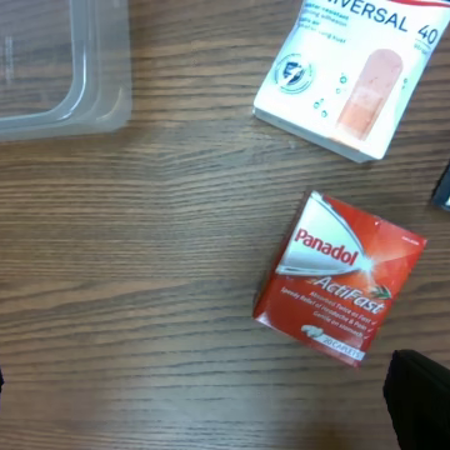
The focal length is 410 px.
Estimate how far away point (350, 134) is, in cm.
22.2
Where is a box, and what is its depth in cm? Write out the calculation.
Position in the image: (345, 263)
Edges: (306, 343), (369, 214)
Span in pixels = √((369 - 306)² + (343 - 214)²) = 144 px
Real span ≈ 8.5 cm
Distance = focal length × real span / span in pixels = 410 × 8.5 / 144 = 24.2 cm
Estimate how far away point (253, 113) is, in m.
0.27
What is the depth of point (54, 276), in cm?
30.9
